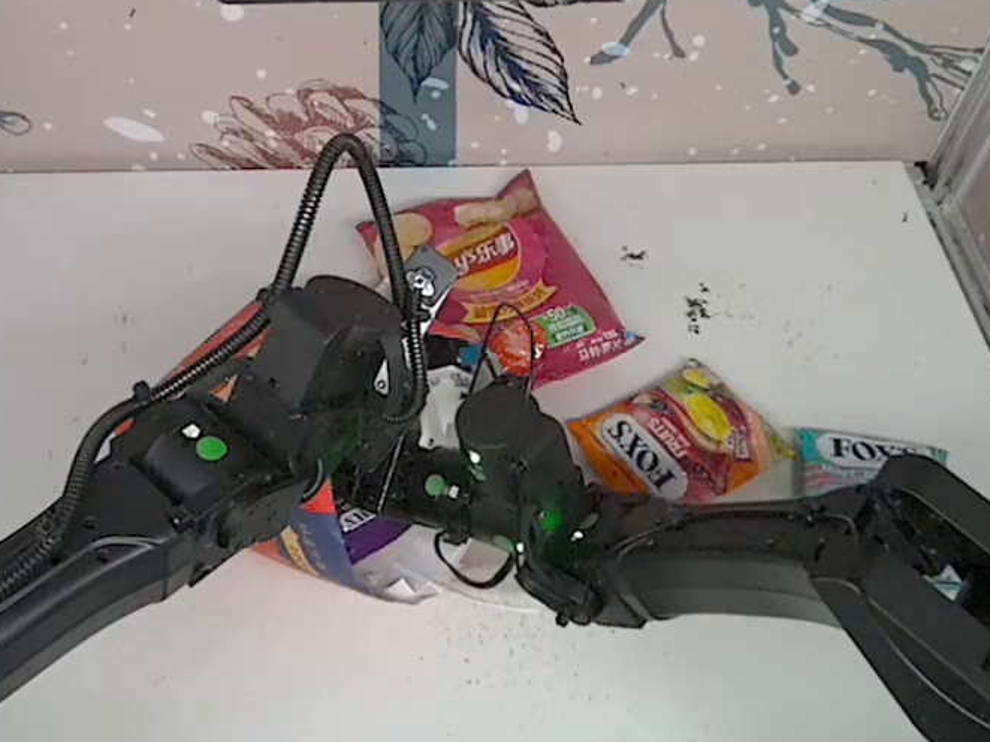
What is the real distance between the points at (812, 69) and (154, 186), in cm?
73.9
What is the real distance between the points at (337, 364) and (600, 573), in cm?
23.0
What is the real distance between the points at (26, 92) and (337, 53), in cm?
34.9
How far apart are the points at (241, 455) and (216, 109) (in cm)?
72.8
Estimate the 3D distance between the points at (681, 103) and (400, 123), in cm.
31.4
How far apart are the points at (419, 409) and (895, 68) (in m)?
0.777
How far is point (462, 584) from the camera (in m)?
0.802
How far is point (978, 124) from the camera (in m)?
1.196
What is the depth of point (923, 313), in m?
1.115
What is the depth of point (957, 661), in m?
0.479
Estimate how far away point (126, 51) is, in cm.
114.7
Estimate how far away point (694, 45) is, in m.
1.154
